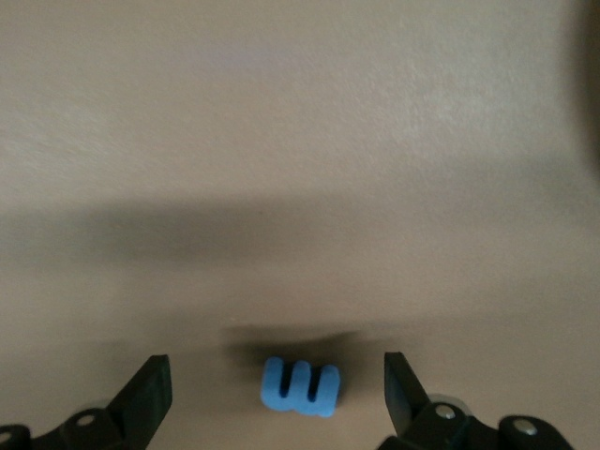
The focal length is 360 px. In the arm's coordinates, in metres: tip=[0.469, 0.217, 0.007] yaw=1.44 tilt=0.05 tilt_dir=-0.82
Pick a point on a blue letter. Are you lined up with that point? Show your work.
Blue letter: at (301, 386)
Spot straight below the gripper: (280, 345)
Gap right in the picture ≈ 0.010 m
Gap up in the picture ≈ -0.017 m
Picture right, in the arm's axes = (cos(yaw), sin(yaw)) = (cos(1.44), sin(1.44)) = (0.130, 0.991)
Picture up, in the arm's axes = (-sin(yaw), cos(yaw)) = (-0.991, 0.130)
Move = gap right × picture right + gap up × picture up = 0.010 × (0.130, 0.991) + (-0.017) × (-0.991, 0.130) = (0.018, 0.008) m
New position = tip + move = (0.469, 0.217) + (0.018, 0.008) = (0.487, 0.225) m
Length of the move = √(0.018² + 0.008²) = 0.01970 m
Lined up (within 0.02 m)? 0.01970 < 0.02, so yes
